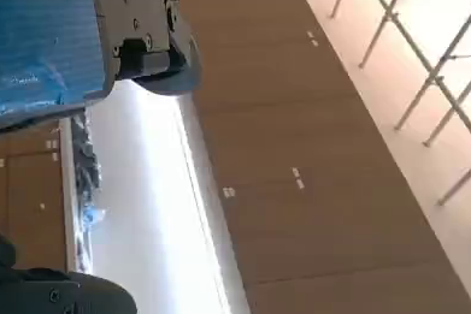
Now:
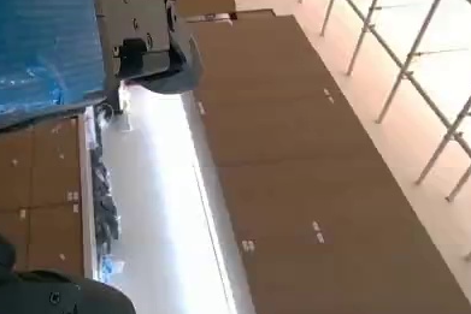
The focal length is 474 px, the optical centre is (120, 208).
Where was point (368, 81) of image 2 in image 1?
[352, 23]
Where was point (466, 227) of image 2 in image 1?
[442, 172]
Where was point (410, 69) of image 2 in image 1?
[395, 10]
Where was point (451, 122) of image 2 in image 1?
[433, 65]
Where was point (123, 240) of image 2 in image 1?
[104, 189]
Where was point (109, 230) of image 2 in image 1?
[89, 178]
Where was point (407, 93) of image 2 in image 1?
[391, 36]
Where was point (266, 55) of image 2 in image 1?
out of view
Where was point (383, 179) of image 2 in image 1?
[364, 125]
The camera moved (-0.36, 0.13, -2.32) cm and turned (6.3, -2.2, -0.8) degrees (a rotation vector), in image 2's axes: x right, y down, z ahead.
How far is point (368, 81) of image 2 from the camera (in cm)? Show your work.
Match in image 1: (352, 23)
Lens distortion: small
Corrected for the turn = (352, 23) rotated by (-6.3, 2.2, 0.8) degrees = (368, 81)
Shift in x = 368 - 368 = 0 px, too small to triangulate
Depth ≈ 329.5 cm
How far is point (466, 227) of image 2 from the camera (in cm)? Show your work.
Match in image 1: (442, 172)
Lens distortion: too large to triangulate
Depth ≈ 248.4 cm
